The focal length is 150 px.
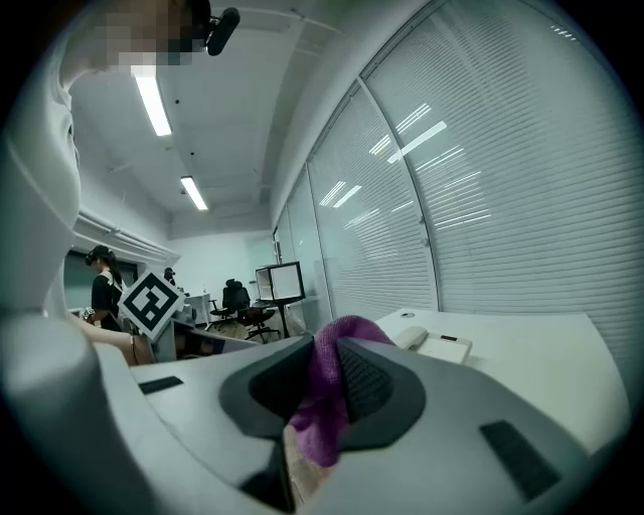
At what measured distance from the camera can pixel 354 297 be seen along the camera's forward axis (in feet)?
3.889

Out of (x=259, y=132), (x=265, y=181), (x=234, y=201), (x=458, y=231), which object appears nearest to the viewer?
(x=458, y=231)

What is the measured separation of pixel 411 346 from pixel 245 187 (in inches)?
172.60

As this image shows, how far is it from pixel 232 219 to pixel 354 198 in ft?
13.651

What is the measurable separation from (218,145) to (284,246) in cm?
235.4

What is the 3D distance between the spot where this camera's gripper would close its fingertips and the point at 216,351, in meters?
0.129

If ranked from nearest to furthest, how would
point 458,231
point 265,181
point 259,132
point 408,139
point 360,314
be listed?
point 458,231
point 408,139
point 360,314
point 259,132
point 265,181

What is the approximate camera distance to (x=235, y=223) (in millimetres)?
3966

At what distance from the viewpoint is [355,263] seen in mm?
1123

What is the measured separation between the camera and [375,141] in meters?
0.761

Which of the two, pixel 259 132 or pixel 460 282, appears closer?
pixel 460 282

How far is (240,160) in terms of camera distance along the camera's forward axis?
2524 millimetres

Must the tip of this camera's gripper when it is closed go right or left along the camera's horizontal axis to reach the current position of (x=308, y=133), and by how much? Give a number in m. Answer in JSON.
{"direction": "left", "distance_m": 0.181}

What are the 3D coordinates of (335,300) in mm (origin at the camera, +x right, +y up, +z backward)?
(110, -379, -1471)

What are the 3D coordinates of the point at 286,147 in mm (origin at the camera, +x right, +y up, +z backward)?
(-673, 2024, -2272)

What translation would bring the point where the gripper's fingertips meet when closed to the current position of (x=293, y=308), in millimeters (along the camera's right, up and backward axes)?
(-664, -951, -3066)

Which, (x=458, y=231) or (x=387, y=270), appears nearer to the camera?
(x=458, y=231)

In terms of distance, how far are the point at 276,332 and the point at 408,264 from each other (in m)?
2.652

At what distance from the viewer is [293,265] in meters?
1.806

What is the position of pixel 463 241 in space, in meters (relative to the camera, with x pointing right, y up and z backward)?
(0.553, 0.080, -0.479)

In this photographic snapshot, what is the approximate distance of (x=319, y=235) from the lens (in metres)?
1.603

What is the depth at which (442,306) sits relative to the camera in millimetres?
579

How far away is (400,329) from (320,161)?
159.0 cm

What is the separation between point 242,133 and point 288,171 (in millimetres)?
1084

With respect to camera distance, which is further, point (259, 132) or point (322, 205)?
point (259, 132)

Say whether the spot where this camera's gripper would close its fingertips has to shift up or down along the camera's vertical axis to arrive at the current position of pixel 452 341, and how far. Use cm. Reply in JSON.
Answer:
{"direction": "down", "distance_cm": 12.4}

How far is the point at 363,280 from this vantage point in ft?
3.471
